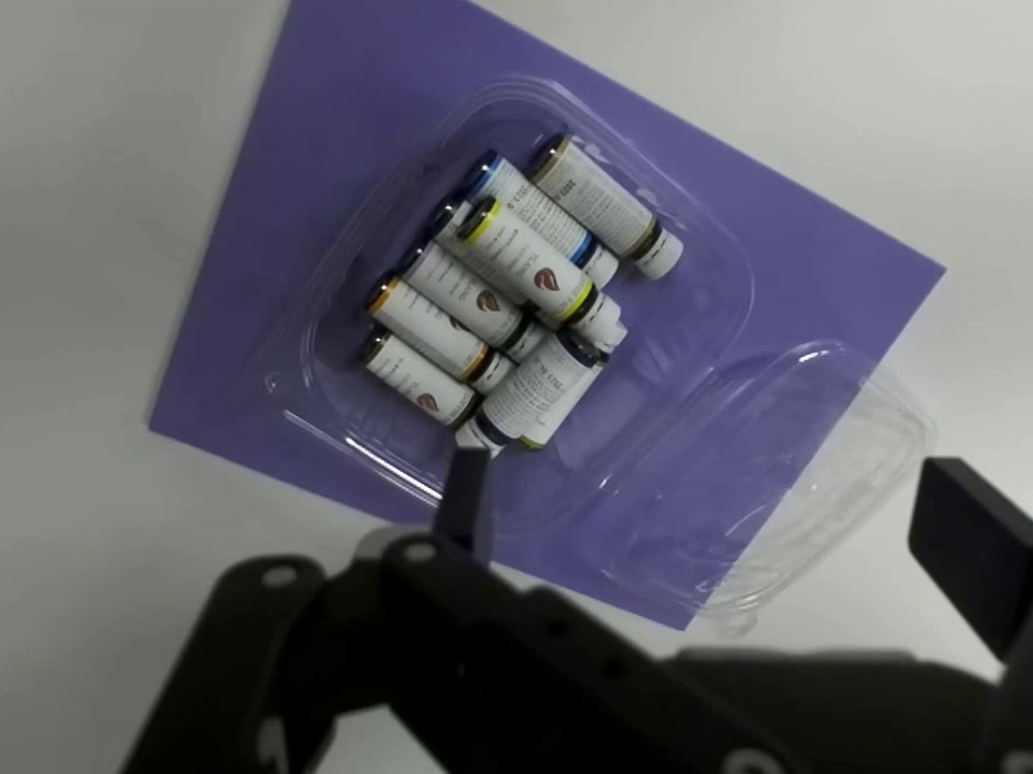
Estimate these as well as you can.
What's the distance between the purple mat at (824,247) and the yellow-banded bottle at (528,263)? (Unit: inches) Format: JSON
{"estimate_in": 6.1}
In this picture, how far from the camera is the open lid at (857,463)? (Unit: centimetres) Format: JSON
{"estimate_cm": 44.9}
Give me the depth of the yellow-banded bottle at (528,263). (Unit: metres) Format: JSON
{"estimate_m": 0.336}
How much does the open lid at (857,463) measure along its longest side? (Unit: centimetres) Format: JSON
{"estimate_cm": 18.9}
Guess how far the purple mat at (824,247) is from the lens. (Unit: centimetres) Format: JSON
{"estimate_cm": 39.1}
